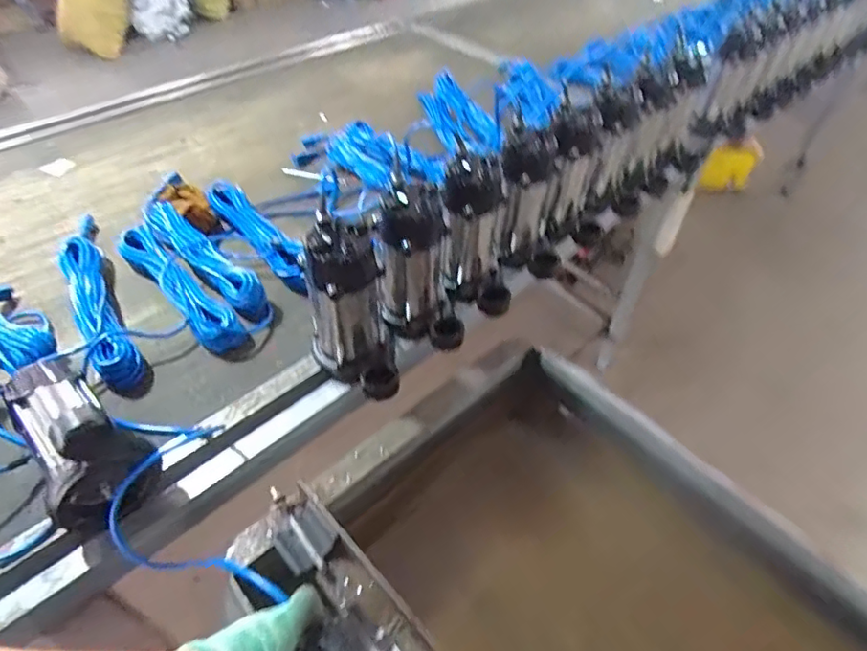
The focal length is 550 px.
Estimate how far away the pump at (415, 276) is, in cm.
83.2
